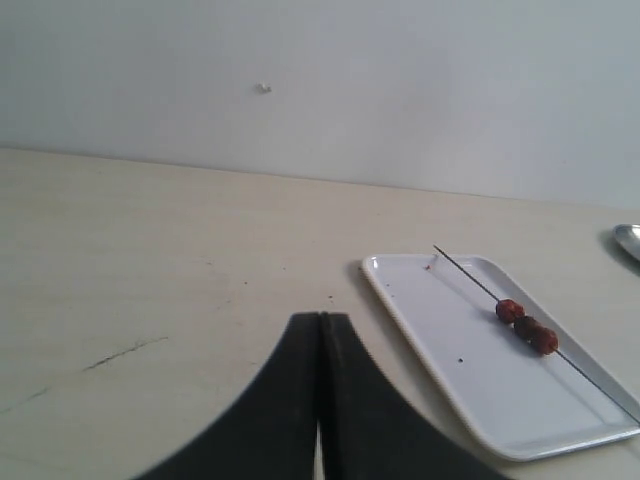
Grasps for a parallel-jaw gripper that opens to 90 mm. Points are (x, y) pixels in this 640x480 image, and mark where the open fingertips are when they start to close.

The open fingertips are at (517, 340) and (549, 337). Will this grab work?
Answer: Yes

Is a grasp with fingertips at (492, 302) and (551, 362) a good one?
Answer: Yes

